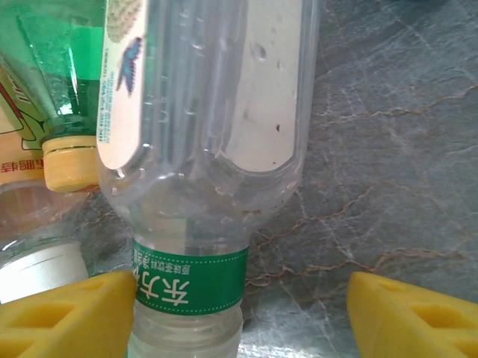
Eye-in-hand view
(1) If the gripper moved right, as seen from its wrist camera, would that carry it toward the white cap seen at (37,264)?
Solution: no
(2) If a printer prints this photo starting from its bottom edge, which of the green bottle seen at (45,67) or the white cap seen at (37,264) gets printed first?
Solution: the white cap
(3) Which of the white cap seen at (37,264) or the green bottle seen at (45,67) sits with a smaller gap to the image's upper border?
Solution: the green bottle
